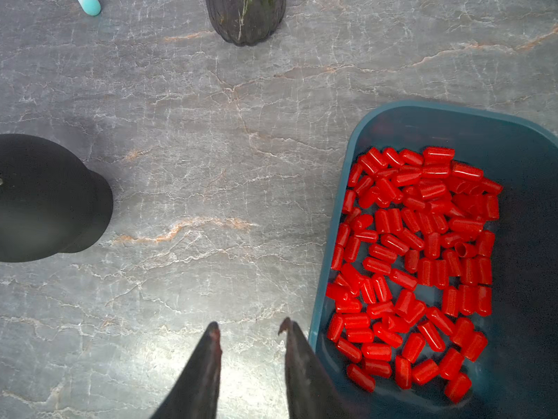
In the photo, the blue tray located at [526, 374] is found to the right of the gripper.
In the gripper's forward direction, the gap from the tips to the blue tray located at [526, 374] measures 4.1 centimetres.
